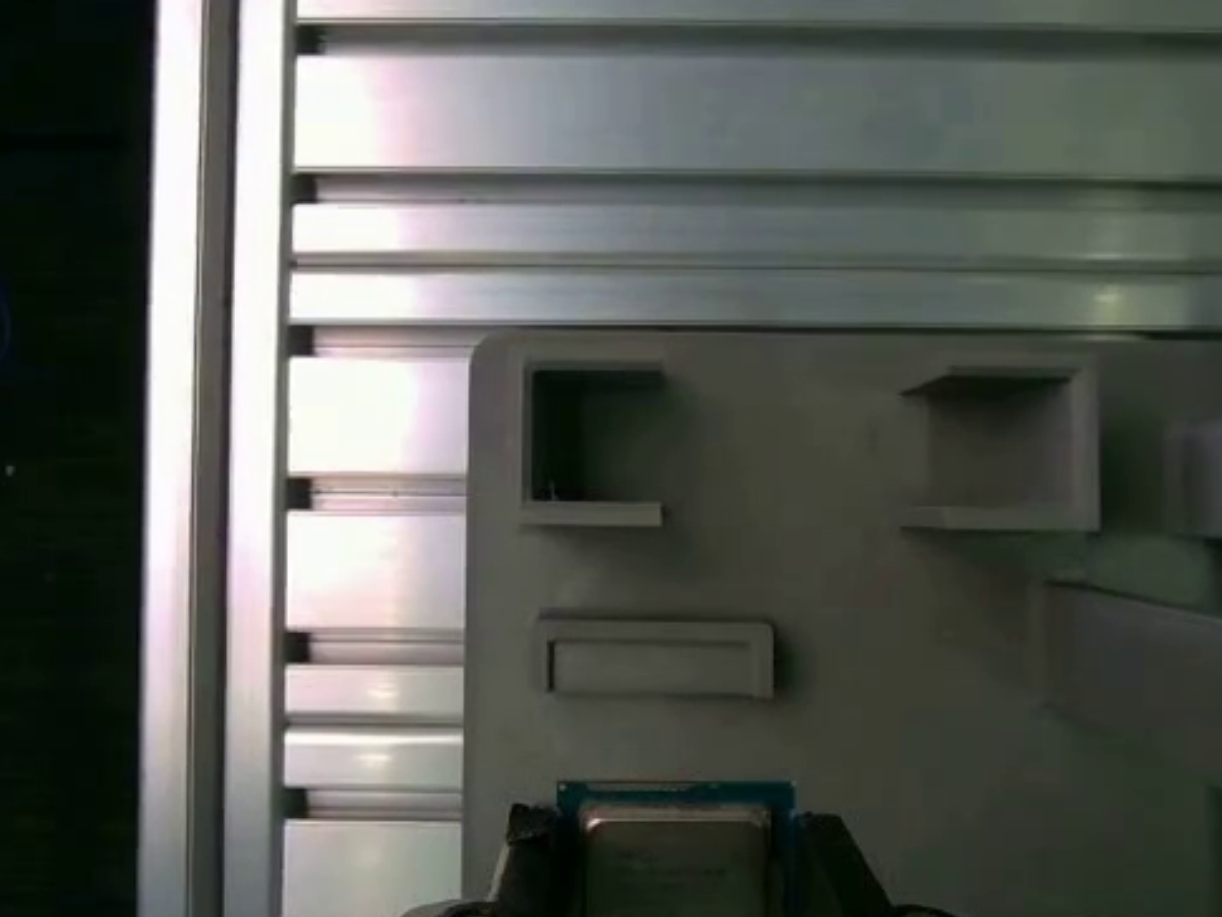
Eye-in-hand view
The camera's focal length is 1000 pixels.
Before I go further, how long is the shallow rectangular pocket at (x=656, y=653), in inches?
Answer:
2.2 in
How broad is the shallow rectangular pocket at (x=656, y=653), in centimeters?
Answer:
1.9 cm
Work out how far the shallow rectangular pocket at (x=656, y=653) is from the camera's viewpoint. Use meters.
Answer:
0.241 m
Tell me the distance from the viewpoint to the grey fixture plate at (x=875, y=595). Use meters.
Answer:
0.250 m
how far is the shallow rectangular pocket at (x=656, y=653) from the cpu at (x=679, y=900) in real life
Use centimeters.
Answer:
9.3 cm
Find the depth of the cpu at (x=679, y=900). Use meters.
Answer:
0.150 m
